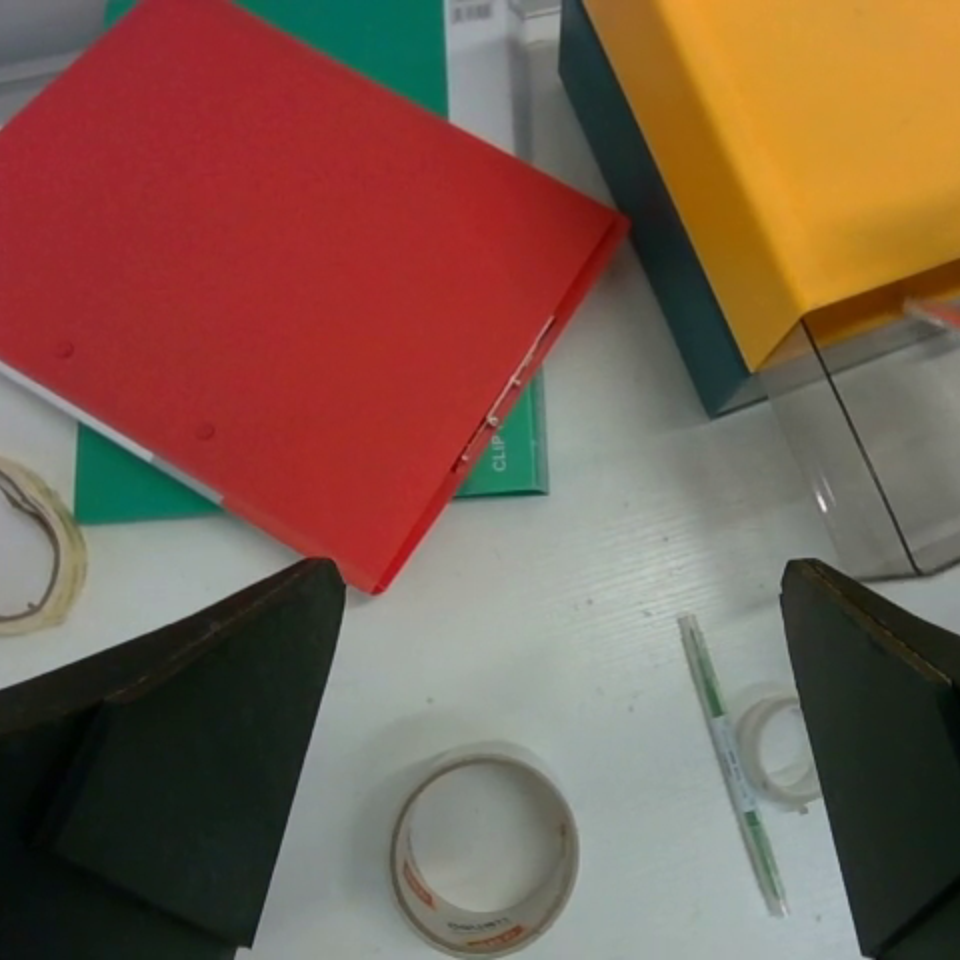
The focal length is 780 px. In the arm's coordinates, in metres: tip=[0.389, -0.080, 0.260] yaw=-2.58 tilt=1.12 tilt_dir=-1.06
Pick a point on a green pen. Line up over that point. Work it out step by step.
Green pen: pixel (697, 651)
Spot straight below the gripper: (537, 638)
Error right in the picture ≈ 0.083 m
Error up in the picture ≈ -0.007 m
Picture right, in the arm's axes = (cos(yaw), sin(yaw)) = (cos(-2.58), sin(-2.58)) = (-0.846, -0.533)
Picture up, in the arm's axes = (-sin(yaw), cos(yaw)) = (0.533, -0.846)
Move = error right · picture right + error up · picture up = 0.083 · (-0.846, -0.533) + (-0.007) · (0.533, -0.846) = (-0.074, -0.038) m
Goal = tip + move = (0.389, -0.080) + (-0.074, -0.038) = (0.315, -0.118) m
Distance to move = √((-0.074)² + (-0.038)²) = 0.083 m
Lined up to begin with (within 0.02 m)? 0.083 ≥ 0.02, so no
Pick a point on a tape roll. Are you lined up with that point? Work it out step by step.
Tape roll: pixel (461, 931)
Spot straight below the gripper: (537, 638)
Error right in the picture ≈ -0.035 m
Error up in the picture ≈ -0.132 m
Picture right, in the arm's axes = (cos(yaw), sin(yaw)) = (cos(-2.58), sin(-2.58)) = (-0.846, -0.533)
Picture up, in the arm's axes = (-sin(yaw), cos(yaw)) = (0.533, -0.846)
Move = error right · picture right + error up · picture up = -0.035 · (-0.846, -0.533) + (-0.132) · (0.533, -0.846) = (-0.041, 0.130) m
Goal = tip + move = (0.389, -0.080) + (-0.041, 0.130) = (0.348, 0.050) m
Distance to move = √((-0.041)² + 0.130²) = 0.136 m
Lined up (within 0.02 m)? 0.136 ≥ 0.02, so no
